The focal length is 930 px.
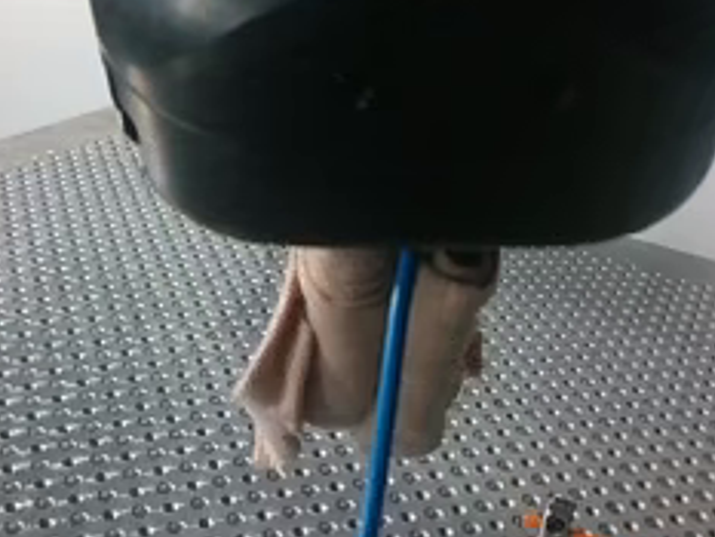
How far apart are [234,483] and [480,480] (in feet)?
0.428

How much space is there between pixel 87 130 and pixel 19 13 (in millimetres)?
801

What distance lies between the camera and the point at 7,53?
1.621 metres

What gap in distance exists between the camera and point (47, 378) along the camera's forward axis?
1.699 ft

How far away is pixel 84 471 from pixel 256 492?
0.086 metres

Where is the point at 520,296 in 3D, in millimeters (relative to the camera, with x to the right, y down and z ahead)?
(122, 21, 702)

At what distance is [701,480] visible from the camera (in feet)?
1.701

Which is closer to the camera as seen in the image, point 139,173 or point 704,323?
point 704,323

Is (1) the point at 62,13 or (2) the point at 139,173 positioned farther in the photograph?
(1) the point at 62,13

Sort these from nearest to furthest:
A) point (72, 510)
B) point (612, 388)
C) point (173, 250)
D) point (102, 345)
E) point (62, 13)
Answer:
point (72, 510) < point (102, 345) < point (612, 388) < point (173, 250) < point (62, 13)

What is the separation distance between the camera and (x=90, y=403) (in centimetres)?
50.4

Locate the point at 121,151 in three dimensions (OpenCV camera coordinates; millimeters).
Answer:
(-217, -107, 861)

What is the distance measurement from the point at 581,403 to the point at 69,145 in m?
0.525

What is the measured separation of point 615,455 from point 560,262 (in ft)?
0.872

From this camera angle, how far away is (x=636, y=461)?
0.527m

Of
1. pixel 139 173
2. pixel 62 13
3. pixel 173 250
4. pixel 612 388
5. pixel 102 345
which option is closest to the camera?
pixel 102 345

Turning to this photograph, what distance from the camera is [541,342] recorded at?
64.2 cm

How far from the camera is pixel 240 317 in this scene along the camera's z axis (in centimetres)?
61.3

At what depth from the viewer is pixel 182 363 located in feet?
1.818

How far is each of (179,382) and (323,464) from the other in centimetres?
10.6

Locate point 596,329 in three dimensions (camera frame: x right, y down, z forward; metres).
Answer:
(0.170, 0.044, 0.670)

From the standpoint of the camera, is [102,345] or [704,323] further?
[704,323]

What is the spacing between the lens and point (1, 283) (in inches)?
24.00
